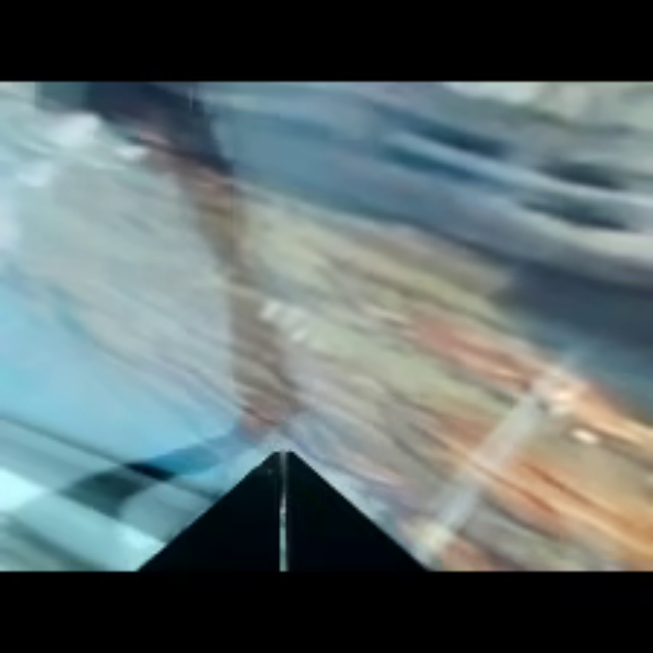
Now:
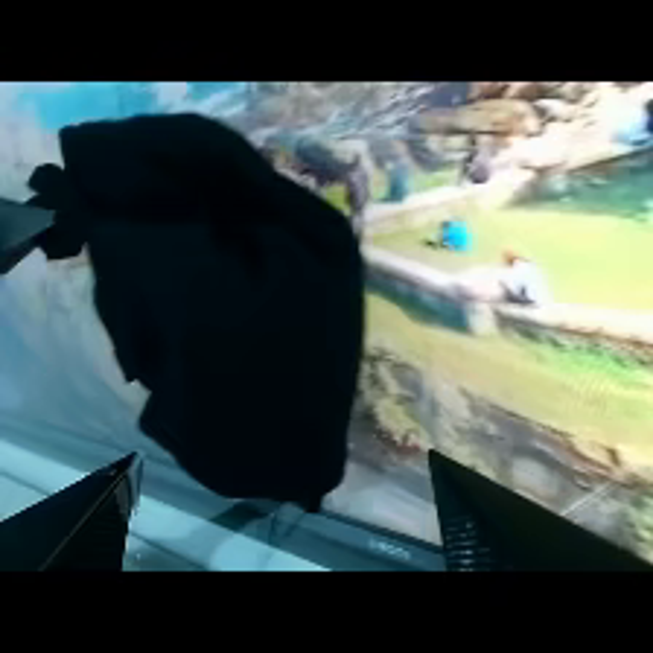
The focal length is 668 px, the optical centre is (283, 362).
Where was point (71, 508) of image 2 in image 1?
on the gripper
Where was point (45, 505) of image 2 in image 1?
on the gripper
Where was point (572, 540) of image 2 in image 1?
on the gripper
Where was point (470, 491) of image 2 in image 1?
on the gripper
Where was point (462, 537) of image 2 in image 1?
on the gripper
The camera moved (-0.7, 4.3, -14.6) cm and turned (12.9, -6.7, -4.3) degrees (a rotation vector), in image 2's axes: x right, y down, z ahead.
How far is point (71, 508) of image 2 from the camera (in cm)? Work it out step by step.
Match in image 1: it moves with the camera, so can't triangulate
Depth ≈ 15.3 cm
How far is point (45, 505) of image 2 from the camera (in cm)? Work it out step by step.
Match in image 1: it moves with the camera, so can't triangulate
Depth ≈ 15.4 cm
